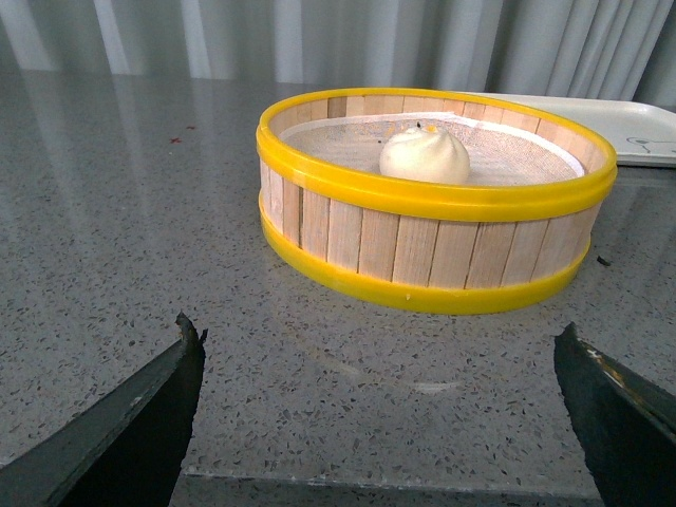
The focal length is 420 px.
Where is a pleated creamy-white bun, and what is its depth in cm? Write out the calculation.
Pixel: (425, 155)
Edge pixels: (383, 147), (469, 159)
Size in the image = sqrt((469 - 383)^2 + (159 - 147)^2) = 87 px
Actual size ≈ 5.4 cm
Distance from the camera = focal length * actual size / size in the image = 420 * 5.4 / 87 = 26.1 cm
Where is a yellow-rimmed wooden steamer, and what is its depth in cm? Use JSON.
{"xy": [423, 248], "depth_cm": 19.4}
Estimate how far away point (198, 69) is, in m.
0.70
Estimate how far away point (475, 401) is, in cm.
16.7
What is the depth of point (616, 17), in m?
0.65
